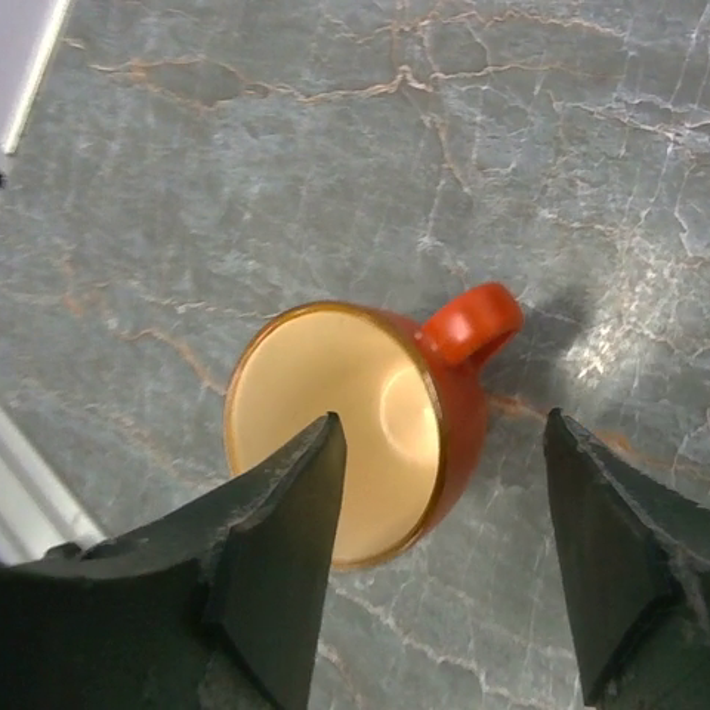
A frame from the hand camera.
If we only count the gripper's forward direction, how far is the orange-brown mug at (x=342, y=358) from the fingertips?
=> approximately 1.7 cm
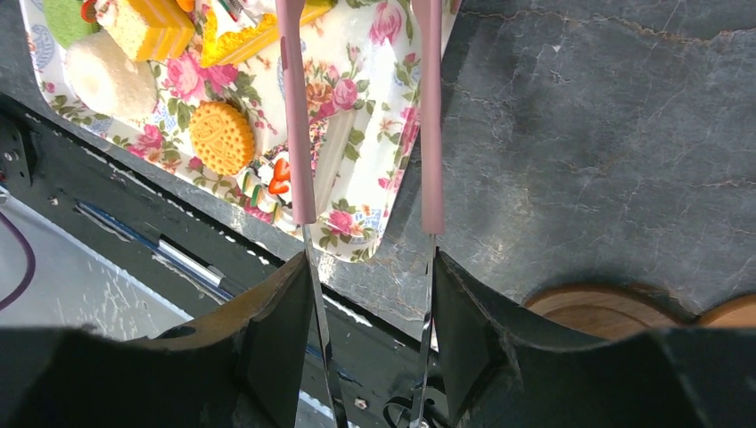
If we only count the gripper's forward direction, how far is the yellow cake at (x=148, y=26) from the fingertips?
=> approximately 12.4 cm
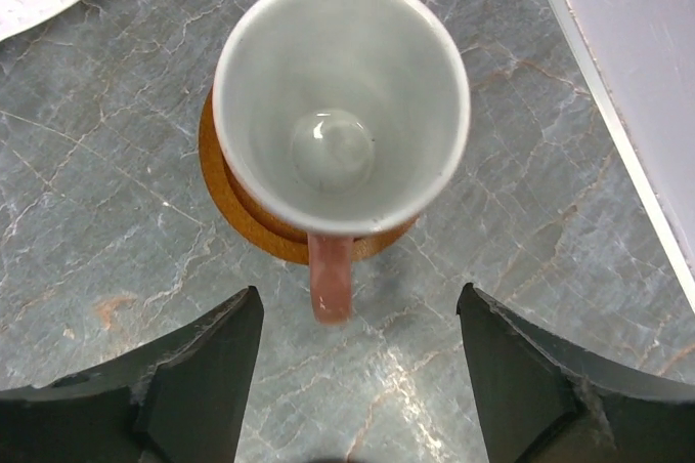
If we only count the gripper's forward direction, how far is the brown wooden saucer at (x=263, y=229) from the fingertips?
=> approximately 4.9 cm
